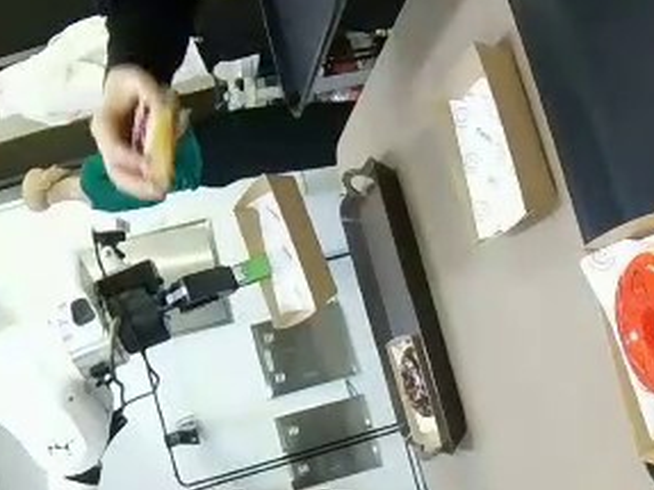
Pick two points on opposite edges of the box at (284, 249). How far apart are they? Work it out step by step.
Physical span ≈ 15.2 cm
Opposite edges: (259, 178), (308, 318)
Apparent span = √((308 - 259)² + (318 - 178)²) = 148 px
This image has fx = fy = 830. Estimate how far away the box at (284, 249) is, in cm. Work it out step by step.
Distance = focal length × physical span / apparent span = 830 × 15.2 / 148 = 85.2 cm
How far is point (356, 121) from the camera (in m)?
1.131
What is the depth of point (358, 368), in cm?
461.7
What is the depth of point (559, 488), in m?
0.773
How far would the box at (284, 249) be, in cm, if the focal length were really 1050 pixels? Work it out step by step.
Distance = focal length × physical span / apparent span = 1050 × 15.2 / 148 = 107.8 cm
